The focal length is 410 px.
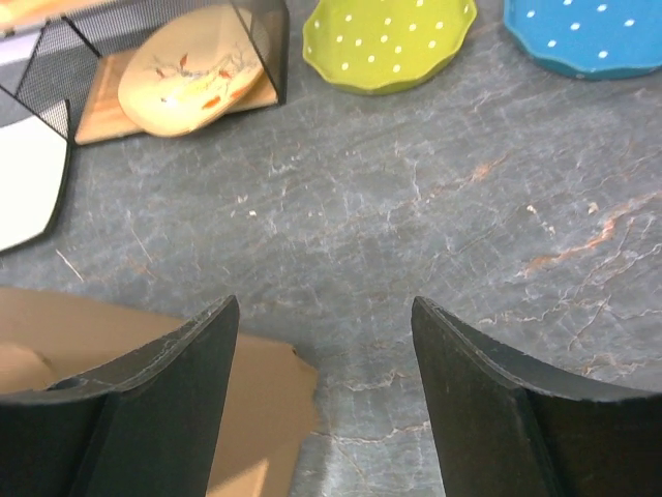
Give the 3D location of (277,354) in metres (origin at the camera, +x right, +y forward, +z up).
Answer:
(-0.036, 0.286, -0.074)

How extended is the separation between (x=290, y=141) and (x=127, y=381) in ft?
1.312

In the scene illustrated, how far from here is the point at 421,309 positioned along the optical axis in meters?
0.136

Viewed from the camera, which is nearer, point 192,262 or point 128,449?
point 128,449

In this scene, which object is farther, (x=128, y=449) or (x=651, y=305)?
(x=651, y=305)

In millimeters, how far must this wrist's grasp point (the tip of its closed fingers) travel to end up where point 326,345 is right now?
208

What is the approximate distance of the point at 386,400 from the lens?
31.8cm

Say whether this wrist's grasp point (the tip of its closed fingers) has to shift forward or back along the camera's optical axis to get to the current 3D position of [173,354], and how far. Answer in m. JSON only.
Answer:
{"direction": "back", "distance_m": 0.057}

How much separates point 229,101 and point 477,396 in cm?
44.2

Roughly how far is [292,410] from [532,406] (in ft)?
0.849

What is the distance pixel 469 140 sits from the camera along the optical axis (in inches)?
15.37

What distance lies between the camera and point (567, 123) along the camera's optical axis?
1.215ft

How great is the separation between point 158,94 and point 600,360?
53.4 centimetres

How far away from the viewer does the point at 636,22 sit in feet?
1.255

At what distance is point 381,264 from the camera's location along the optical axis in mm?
364

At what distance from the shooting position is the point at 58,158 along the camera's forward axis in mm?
516

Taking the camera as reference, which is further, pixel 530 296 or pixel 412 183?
pixel 412 183

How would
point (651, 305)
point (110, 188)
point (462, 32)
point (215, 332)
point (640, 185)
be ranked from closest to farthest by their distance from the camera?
1. point (215, 332)
2. point (651, 305)
3. point (640, 185)
4. point (462, 32)
5. point (110, 188)

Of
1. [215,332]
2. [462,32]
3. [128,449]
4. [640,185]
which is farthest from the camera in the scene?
[462,32]

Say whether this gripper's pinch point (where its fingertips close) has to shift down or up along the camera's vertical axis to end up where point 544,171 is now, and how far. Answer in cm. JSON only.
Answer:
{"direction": "up", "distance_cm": 9.1}

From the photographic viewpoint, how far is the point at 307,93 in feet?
1.542

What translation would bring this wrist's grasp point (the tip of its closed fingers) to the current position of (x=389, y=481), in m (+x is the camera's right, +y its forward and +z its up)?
(0.046, 0.147, -0.150)

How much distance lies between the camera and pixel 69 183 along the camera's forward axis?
1.698ft

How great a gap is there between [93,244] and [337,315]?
0.307 meters

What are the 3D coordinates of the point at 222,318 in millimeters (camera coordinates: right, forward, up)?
(-34, 129, -22)

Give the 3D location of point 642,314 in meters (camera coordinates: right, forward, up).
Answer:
(0.232, 0.295, -0.048)

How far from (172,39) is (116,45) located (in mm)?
146
